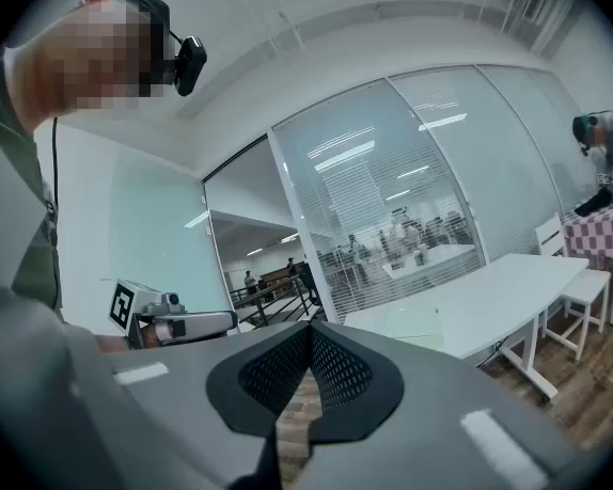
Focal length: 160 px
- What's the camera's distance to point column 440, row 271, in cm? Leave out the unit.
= 80.7
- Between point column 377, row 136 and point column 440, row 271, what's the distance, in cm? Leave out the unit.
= 99.3
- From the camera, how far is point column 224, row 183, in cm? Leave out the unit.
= 154.1
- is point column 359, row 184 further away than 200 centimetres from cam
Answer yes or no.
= no
